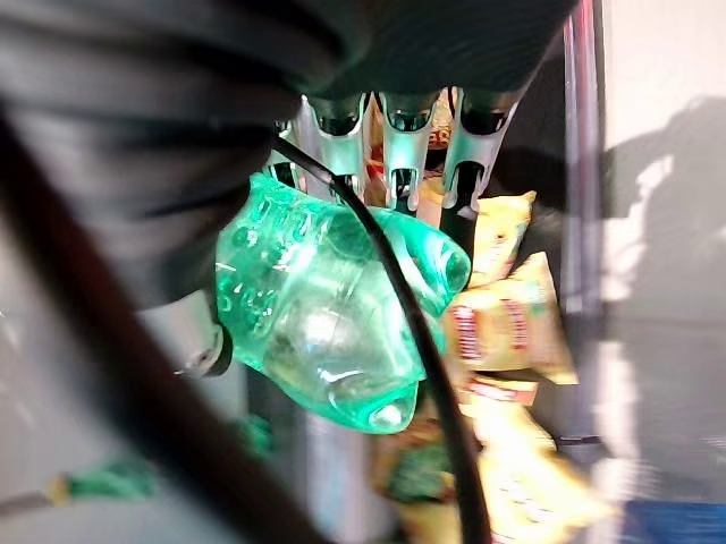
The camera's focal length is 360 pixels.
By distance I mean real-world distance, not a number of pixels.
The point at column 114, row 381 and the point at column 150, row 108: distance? 9.6 centimetres
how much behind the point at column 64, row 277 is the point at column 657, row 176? 30.5 centimetres
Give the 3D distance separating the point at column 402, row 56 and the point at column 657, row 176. 47.2 centimetres
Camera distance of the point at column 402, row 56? 7.2 centimetres
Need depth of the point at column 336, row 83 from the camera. 8.0 centimetres
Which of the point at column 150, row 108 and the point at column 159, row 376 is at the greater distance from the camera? The point at column 159, row 376
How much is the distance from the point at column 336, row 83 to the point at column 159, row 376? 10.4 centimetres
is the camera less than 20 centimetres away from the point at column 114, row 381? Yes
